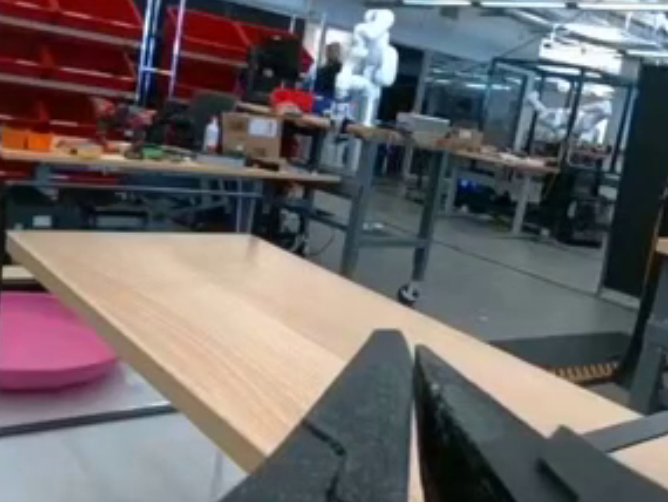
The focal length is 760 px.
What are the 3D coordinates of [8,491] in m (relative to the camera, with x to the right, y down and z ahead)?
(-0.197, 0.145, 0.458)

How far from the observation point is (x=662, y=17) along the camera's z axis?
195.23 inches

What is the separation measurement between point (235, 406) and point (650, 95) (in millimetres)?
4187

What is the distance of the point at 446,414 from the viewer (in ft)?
0.27

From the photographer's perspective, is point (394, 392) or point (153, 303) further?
point (153, 303)

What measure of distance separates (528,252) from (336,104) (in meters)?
2.50

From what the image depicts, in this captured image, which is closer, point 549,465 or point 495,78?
point 549,465

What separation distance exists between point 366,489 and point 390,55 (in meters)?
3.66

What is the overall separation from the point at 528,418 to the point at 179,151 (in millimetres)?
3322

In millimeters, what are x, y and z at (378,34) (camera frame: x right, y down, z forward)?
(207, -1017, 3523)

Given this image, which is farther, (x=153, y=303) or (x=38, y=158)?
(x=38, y=158)

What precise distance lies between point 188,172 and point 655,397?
6.518 feet

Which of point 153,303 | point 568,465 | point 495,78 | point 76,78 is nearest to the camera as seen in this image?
point 568,465

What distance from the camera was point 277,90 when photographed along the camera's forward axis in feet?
14.41

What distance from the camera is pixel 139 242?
52.1cm

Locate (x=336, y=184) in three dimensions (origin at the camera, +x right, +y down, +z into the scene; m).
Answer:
(0.010, -0.330, 3.719)

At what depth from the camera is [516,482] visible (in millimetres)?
65

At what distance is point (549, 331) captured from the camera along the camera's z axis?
4.00m

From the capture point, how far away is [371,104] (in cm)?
362.5

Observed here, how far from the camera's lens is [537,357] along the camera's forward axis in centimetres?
356.4

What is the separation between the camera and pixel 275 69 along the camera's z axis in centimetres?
467.5

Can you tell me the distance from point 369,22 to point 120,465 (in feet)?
10.70

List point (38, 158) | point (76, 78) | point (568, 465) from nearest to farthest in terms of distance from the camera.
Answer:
1. point (568, 465)
2. point (38, 158)
3. point (76, 78)
